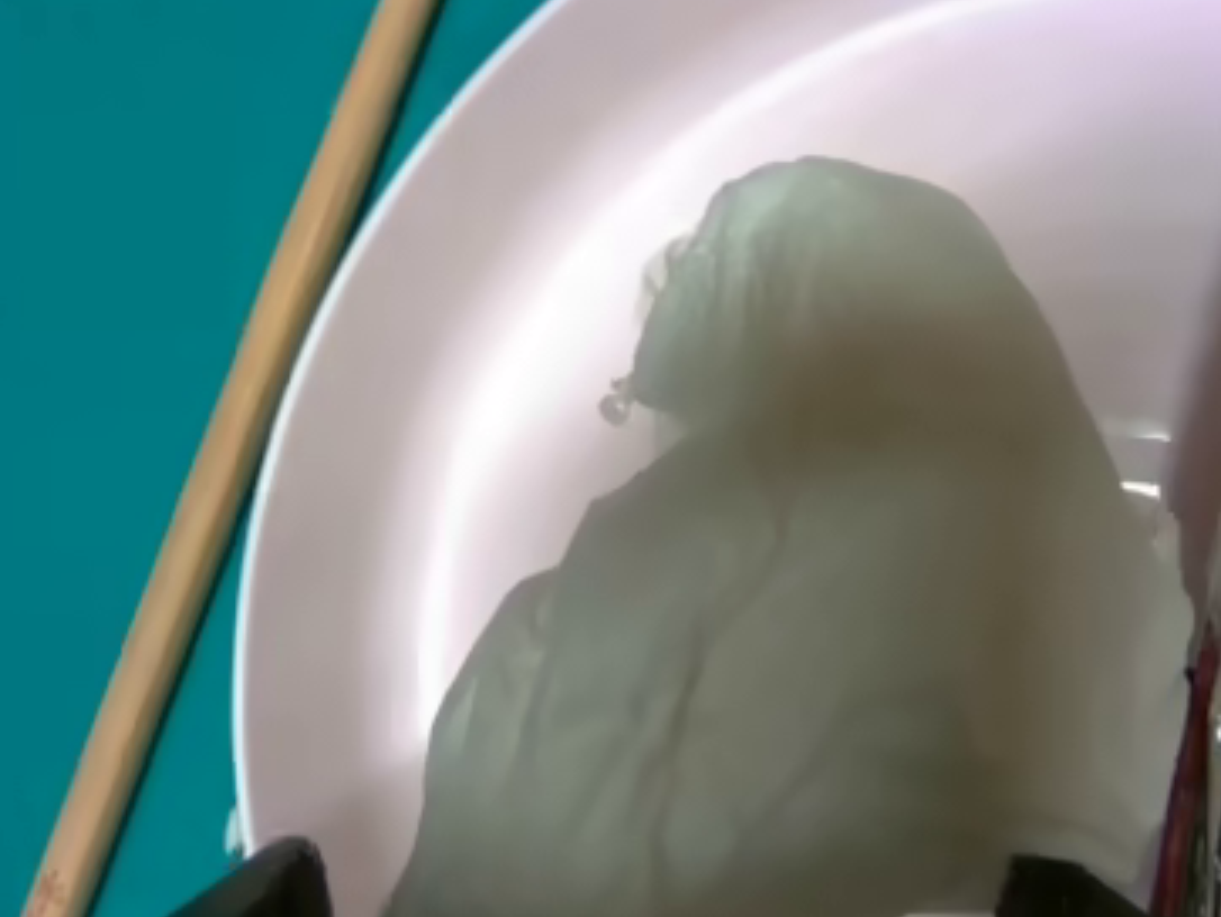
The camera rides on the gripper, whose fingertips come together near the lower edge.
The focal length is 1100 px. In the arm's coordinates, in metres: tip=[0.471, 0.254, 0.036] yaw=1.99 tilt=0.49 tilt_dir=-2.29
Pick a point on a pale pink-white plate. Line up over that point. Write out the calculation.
Pale pink-white plate: at (942, 102)
Where the gripper would land: (699, 837)
Gap right in the image ≈ 0.025 m
Gap up in the image ≈ 0.075 m
Image right, in the arm's axes = (cos(yaw), sin(yaw)) = (cos(1.99), sin(1.99)) = (-0.407, 0.913)
Image up, in the arm's axes = (-sin(yaw), cos(yaw)) = (-0.913, -0.407)
Move = gap right × image right + gap up × image up = 0.025 × (-0.407, 0.913) + 0.075 × (-0.913, -0.407) = (-0.079, -0.008) m
New position = tip + move = (0.471, 0.254) + (-0.079, -0.008) = (0.392, 0.246) m
Length of the move = √((-0.079)² + (-0.008)²) = 0.079 m
Lined up to begin with (within 0.02 m)? 0.079 ≥ 0.02, so no
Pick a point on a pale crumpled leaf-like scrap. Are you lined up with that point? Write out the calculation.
Pale crumpled leaf-like scrap: at (767, 605)
Where the gripper would land: (699, 837)
Gap right in the image ≈ 0.007 m
Gap up in the image ≈ 0.024 m
Image right, in the arm's axes = (cos(yaw), sin(yaw)) = (cos(1.99), sin(1.99)) = (-0.407, 0.913)
Image up, in the arm's axes = (-sin(yaw), cos(yaw)) = (-0.913, -0.407)
Move = gap right × image right + gap up × image up = 0.007 × (-0.407, 0.913) + 0.024 × (-0.913, -0.407) = (-0.025, -0.003) m
New position = tip + move = (0.471, 0.254) + (-0.025, -0.003) = (0.446, 0.251) m
Length of the move = √((-0.025)² + (-0.003)²) = 0.025 m
Lined up (within 0.02 m)? 0.025 ≥ 0.02, so no
